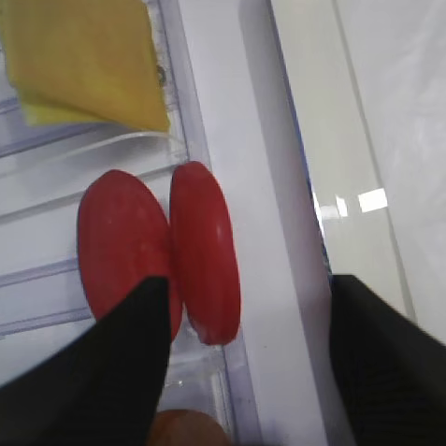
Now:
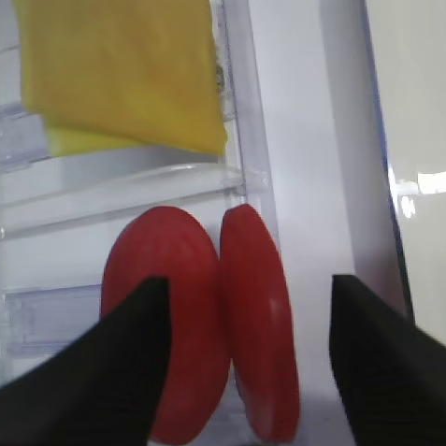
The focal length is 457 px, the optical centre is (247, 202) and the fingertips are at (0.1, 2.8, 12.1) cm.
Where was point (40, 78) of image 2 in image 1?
[20, 57]
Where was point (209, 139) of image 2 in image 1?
[155, 120]
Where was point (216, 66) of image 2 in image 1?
[157, 66]
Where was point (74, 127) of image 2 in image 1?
[46, 101]
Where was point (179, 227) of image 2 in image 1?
[133, 189]
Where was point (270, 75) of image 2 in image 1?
[203, 71]
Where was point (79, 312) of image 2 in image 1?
[38, 292]
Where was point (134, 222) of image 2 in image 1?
[94, 184]
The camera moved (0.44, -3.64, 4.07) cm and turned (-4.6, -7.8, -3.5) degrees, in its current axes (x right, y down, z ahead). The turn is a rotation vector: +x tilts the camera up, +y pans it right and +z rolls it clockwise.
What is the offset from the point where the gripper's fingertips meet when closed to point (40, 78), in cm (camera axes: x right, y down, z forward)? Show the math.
In image 1: (20, 57)
Lens distortion: small
Without the rotation = (20, 57) rotated by (4.6, 7.8, 3.5) degrees = (98, 13)
Parallax in y = 13 - 78 = -65 px
Pixels from centre = 13 - 202 = -189 px
Depth = (focal length * move down - pixels from centre * move ahead) / parallax = (457 * (-3.64) - (-189) * 4.07) / (-65) = (-1663.48 - (-769.23)) / (-65) = -894.25 / (-65) = 13.8 cm
Right of the camera = (x - centre x) * depth / focal length = (40 - 247) * 13.8 / 457 = -6.3 cm
Down from the camera = (y - centre y) * depth / focal length = (78 - 202) * 13.8 / 457 = -3.7 cm
From the fingertips = (right, down, depth) - fingertips = (-6.3, -3.7, 13.8) - (0.1, 2.8, 12.1) = (-6.4, -6.5, 1.7) cm
Between the fingers? no
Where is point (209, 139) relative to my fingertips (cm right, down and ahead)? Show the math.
In image 1: (155, 120)
Lens distortion: small
Without the rotation = (155, 120) rotated by (4.6, 7.8, 3.5) degrees = (224, 80)
Parallax in y = 80 - 139 = -59 px
Pixels from centre = 80 - 202 = -122 px
Depth = (focal length * move down - pixels from centre * move ahead) / parallax = (457 * (-3.64) - (-122) * 4.07) / (-59) = (-1663.48 - (-496.54)) / (-59) = -1166.94 / (-59) = 19.8 cm
Right of the camera = (x - centre x) * depth / focal length = (209 - 247) * 19.8 / 457 = -1.6 cm
Down from the camera = (y - centre y) * depth / focal length = (139 - 202) * 19.8 / 457 = -2.7 cm
From the fingertips = (right, down, depth) - fingertips = (-1.6, -2.7, 19.8) - (0.1, 2.8, 12.1) = (-1.7, -5.5, 7.7) cm
Between the fingers? no
